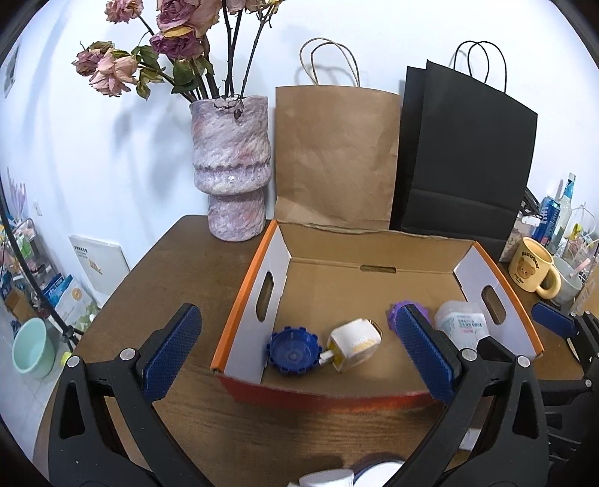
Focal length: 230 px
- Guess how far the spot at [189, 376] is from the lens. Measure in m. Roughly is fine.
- 0.18 metres
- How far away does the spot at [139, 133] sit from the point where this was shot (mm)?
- 404 millimetres
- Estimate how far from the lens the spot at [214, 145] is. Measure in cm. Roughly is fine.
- 29 centimetres
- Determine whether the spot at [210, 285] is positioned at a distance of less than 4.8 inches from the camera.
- no
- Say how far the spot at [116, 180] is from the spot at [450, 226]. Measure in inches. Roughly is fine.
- 31 inches
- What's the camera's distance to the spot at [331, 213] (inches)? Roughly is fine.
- 15 inches
